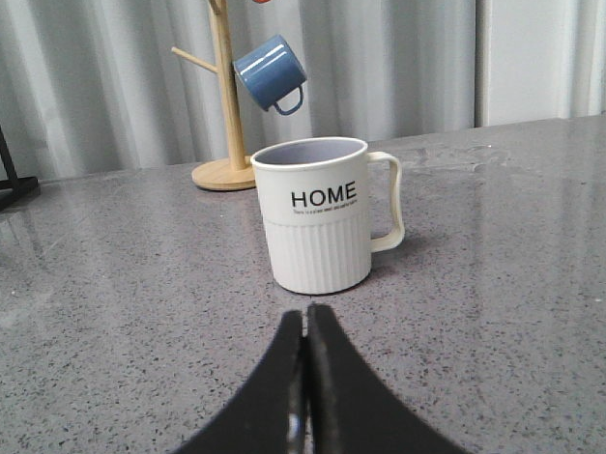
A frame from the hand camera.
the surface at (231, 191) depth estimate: 592 mm
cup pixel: (315, 216)
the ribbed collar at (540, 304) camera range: not found
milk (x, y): no milk visible
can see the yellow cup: no
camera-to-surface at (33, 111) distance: 724 mm
